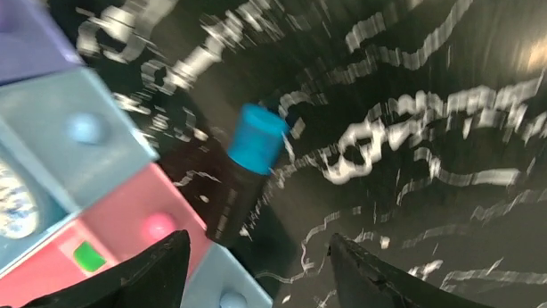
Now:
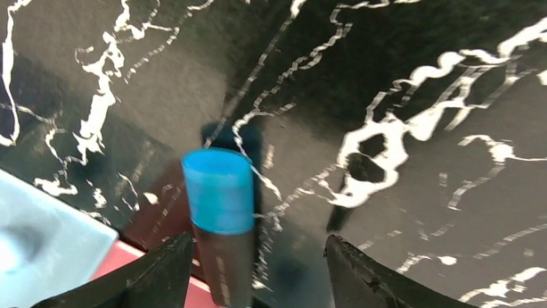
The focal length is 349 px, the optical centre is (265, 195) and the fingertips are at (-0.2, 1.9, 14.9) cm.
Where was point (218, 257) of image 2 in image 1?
[233, 189]
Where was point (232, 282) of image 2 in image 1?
[231, 217]
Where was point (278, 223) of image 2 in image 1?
[282, 181]
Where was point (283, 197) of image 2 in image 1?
[294, 161]
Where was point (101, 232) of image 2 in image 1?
[146, 150]
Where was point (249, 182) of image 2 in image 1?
[279, 138]
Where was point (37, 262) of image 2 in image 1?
[105, 146]
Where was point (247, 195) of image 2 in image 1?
[274, 147]
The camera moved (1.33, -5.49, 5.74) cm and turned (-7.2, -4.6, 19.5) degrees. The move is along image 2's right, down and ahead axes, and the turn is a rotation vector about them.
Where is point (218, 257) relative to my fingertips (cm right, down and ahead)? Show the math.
In image 1: (233, 189)
Lens distortion: small
Without the rotation = (233, 189) rotated by (7.2, 4.6, -19.5) degrees = (253, 152)
Shift in y = 152 - 257 = -105 px
Pixels from centre = 152 - 195 = -43 px
Depth = (focal length × move down - pixels from centre × move ahead) / shift = (349 × (-5.49) - (-43) × 5.74) / (-105) = (-1916.01 - (-246.82)) / (-105) = -1669.19 / (-105) = 15.9 cm
Right of the camera = (x - centre x) × depth / focal length = (218 - 265) × 15.9 / 349 = -2.1 cm
Down from the camera = (y - centre y) × depth / focal length = (257 - 195) × 15.9 / 349 = 2.8 cm
Offset = (right, down, depth) - fingertips = (-2.1, 2.8, 15.9) - (-0.2, 1.9, 14.9) = (-1.9, 0.9, 1.0) cm
Between the fingers? maybe
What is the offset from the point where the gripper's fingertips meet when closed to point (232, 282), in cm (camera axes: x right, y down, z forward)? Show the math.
In image 1: (231, 217)
Lens distortion: small
Without the rotation = (231, 217) rotated by (7.2, 4.6, -19.5) degrees = (261, 179)
Shift in y = 179 - 282 = -103 px
Pixels from centre = 179 - 195 = -16 px
Depth = (focal length × move down - pixels from centre × move ahead) / shift = (349 × (-5.49) - (-16) × 5.74) / (-103) = (-1916.01 - (-91.84)) / (-103) = -1824.17 / (-103) = 17.7 cm
Right of the camera = (x - centre x) × depth / focal length = (232 - 265) × 17.7 / 349 = -1.7 cm
Down from the camera = (y - centre y) × depth / focal length = (282 - 195) × 17.7 / 349 = 4.4 cm
Offset = (right, down, depth) - fingertips = (-1.7, 4.4, 17.7) - (-0.2, 1.9, 14.9) = (-1.5, 2.5, 2.8) cm
Between the fingers? no
